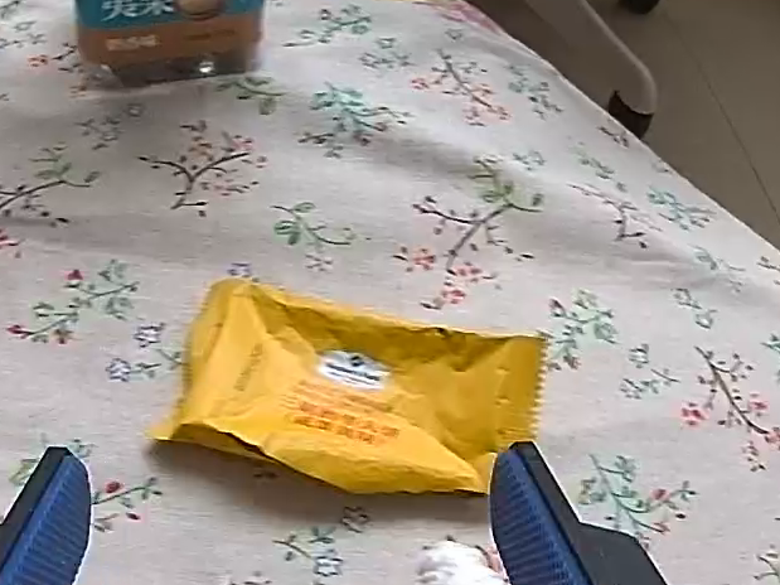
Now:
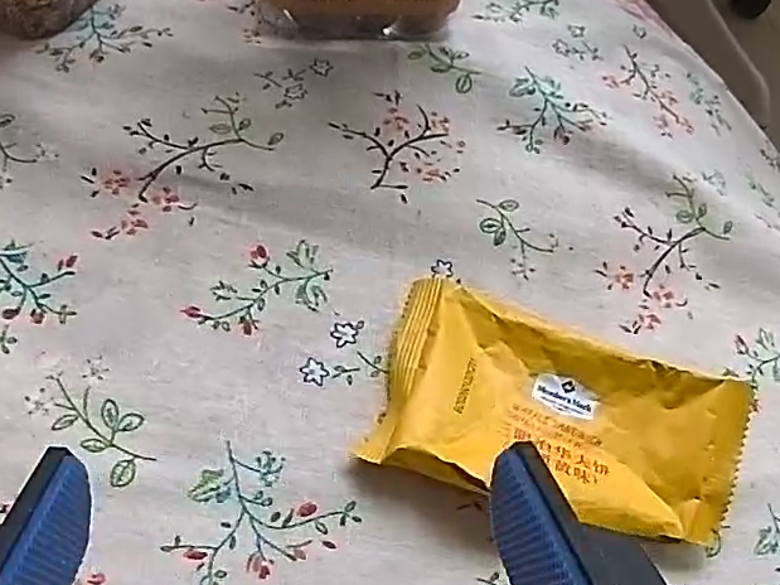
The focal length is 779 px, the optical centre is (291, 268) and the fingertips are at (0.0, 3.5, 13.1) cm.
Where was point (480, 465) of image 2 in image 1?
[259, 435]
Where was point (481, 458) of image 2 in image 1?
[262, 428]
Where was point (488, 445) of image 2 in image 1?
[269, 417]
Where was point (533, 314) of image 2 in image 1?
[322, 299]
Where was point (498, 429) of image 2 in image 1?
[282, 402]
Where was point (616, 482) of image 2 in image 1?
[405, 442]
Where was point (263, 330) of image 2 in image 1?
[77, 339]
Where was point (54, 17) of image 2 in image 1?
out of view
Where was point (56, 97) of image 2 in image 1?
out of view
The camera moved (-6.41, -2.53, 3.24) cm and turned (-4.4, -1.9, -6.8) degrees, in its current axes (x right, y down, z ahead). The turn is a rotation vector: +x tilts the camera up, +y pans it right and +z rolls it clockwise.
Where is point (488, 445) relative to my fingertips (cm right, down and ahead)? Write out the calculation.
Match in image 1: (269, 417)
Lens distortion: small
Corrected for the turn = (269, 417) rotated by (4.4, 1.9, 6.8) degrees = (281, 354)
Parallax in x = 281 - 488 = -207 px
Pixels from centre = 281 - 291 = -10 px
Depth = (focal length * move right - pixels from centre * move ahead) / parallax = (779 * (-6.41) - (-10) * 3.24) / (-207) = (-4993.39 - (-32.4)) / (-207) = -4960.99 / (-207) = 24.0 cm
Right of the camera: about 6.3 cm
Down from the camera: about 5.7 cm
Offset = (right, down, depth) - fingertips = (6.3, 5.7, 24.0) - (0.0, 3.5, 13.1) = (6.3, 2.2, 10.9) cm
If I closed now, would that point be between the fingertips? no
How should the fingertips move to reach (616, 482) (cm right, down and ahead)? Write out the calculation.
Match in image 1: (405, 442)
Lens distortion: too large to triangulate
Depth by eye: about 23.2 cm
Right of the camera: about 10.6 cm
Down from the camera: about 7.0 cm
Offset = (right, down, depth) - fingertips = (10.6, 7.0, 23.2) - (0.0, 3.5, 13.1) = (10.6, 3.5, 10.1) cm
If I closed now, would that point be between the fingertips? no
